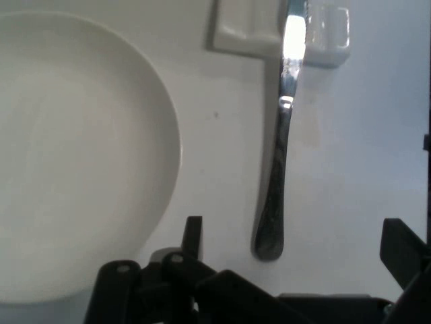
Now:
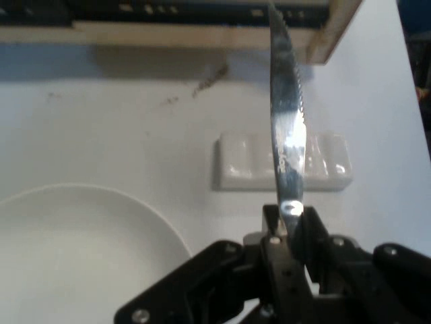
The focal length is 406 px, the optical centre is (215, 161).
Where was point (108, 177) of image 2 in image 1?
[98, 19]
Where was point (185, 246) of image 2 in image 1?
[170, 93]
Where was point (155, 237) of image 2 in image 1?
[141, 83]
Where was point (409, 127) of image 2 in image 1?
[417, 14]
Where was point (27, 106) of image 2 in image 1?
out of view
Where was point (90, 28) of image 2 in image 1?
out of view
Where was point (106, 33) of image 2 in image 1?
out of view
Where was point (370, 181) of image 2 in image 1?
[366, 63]
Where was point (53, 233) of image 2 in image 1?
[38, 64]
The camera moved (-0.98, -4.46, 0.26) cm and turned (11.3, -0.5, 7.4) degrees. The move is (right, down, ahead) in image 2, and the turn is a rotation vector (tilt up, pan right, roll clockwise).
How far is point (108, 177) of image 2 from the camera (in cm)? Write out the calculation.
Match in image 1: (98, 19)
Lens distortion: small
Without the rotation = (98, 19) rotated by (-11.3, 0.5, -7.4) degrees = (95, 119)
Shift in y = 119 − 177 = -58 px
Pixels from centre = 119 − 161 = -42 px
Depth = (focal length × move down − pixels from centre × move ahead) ÷ shift = (406 × (-4.46) − (-42) × 0.26) ÷ (-58) = (-1810.76 − (-10.92)) ÷ (-58) = -1799.84 ÷ (-58) = 31.0 cm
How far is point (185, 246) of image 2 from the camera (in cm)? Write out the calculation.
Match in image 1: (170, 93)
Lens distortion: small
Without the rotation = (170, 93) rotated by (-11.3, 0.5, -7.4) degrees = (171, 180)
Shift in y = 180 − 246 = -66 px
Pixels from centre = 180 − 161 = 19 px
Depth = (focal length × move down − pixels from centre × move ahead) ÷ shift = (406 × (-4.46) − 19 × 0.26) ÷ (-66) = (-1810.76 − 4.94) ÷ (-66) = -1815.7 ÷ (-66) = 27.5 cm
